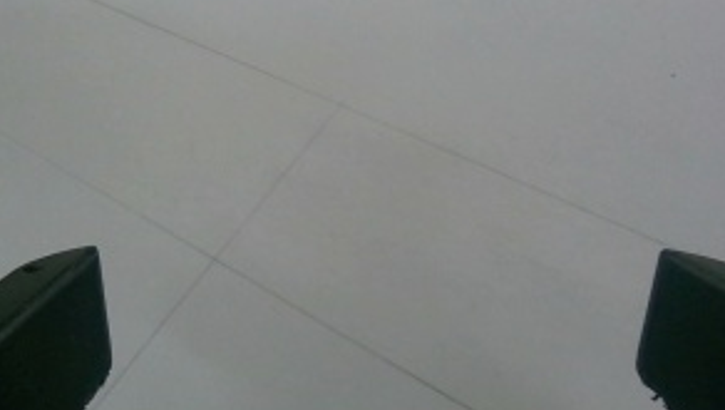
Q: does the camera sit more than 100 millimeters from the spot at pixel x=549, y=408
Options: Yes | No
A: Yes
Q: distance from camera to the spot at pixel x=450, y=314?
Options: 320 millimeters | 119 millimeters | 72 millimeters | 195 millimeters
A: 195 millimeters
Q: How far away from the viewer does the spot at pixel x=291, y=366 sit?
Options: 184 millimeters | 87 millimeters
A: 184 millimeters
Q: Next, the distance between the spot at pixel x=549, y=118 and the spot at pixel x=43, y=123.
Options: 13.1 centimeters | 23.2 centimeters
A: 23.2 centimeters
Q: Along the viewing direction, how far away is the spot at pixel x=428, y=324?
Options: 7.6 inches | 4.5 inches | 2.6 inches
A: 7.6 inches
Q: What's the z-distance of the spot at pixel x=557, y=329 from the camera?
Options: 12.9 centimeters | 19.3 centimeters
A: 19.3 centimeters
